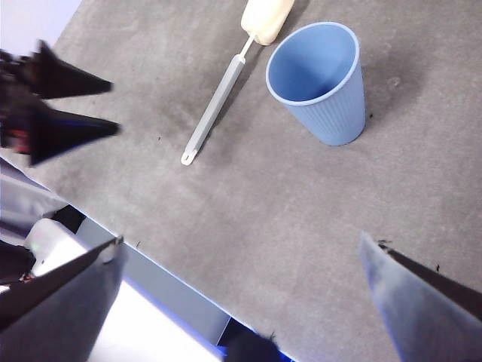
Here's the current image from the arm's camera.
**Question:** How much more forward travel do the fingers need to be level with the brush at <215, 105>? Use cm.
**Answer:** 35.6 cm from the fingertips.

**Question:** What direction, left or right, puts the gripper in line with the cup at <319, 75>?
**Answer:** Right, that's it.

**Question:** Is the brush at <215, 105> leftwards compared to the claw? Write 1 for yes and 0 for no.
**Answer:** 1

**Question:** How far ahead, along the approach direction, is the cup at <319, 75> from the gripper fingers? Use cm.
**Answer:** 25.5 cm.

